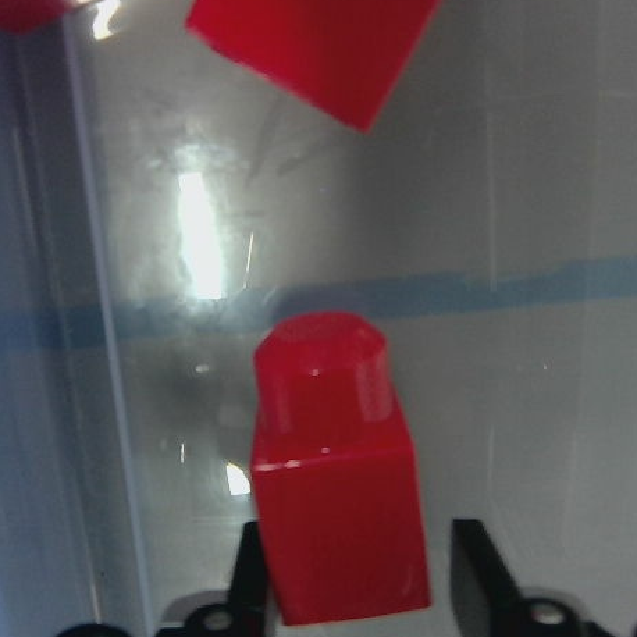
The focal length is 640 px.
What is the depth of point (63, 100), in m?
0.131
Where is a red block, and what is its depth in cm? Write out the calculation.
Position in the image: (334, 466)
Edge pixels: (316, 313), (350, 617)
Size in the image = sqrt((350 - 316)^2 + (617 - 313)^2) = 306 px
Real size: about 6.0 cm
Depth = focal length * real size / size in the image = 640 * 6.0 / 306 = 12.5 cm
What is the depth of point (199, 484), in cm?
16.1
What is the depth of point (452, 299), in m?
0.148
